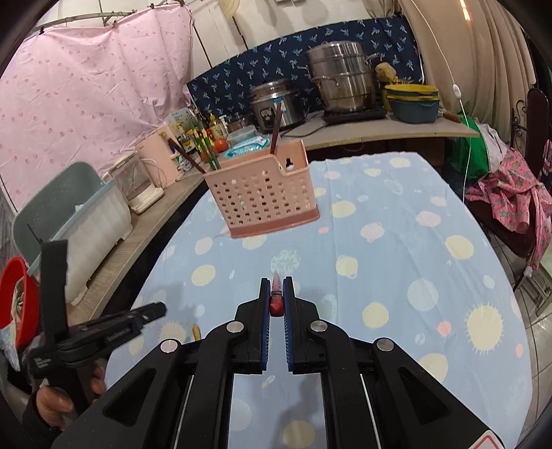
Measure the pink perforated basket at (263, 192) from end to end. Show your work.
Real size: about 18.0 cm
Endpoints: (216, 203), (310, 179)
Apparent size = sqrt((310 - 216)^2 + (203 - 179)^2) = 97 px
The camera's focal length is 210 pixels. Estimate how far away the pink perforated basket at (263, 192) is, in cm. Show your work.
Distance from the camera = focal length * real size / apparent size = 210 * 18.0 / 97 = 39.0 cm
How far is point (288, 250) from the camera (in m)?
0.366
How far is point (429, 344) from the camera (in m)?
0.173
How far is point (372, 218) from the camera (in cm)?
36.0
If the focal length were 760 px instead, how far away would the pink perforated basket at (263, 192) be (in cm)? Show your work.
Distance from the camera = focal length * real size / apparent size = 760 * 18.0 / 97 = 141.0 cm
